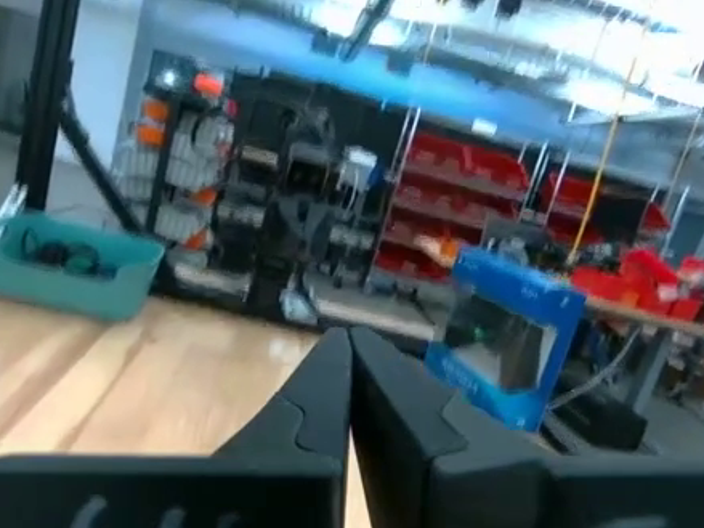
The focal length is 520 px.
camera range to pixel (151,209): 2.507 m
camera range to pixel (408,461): 0.068 m
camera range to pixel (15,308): 0.537 m
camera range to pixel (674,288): 2.545 m
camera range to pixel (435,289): 4.228 m
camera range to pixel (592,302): 2.519 m
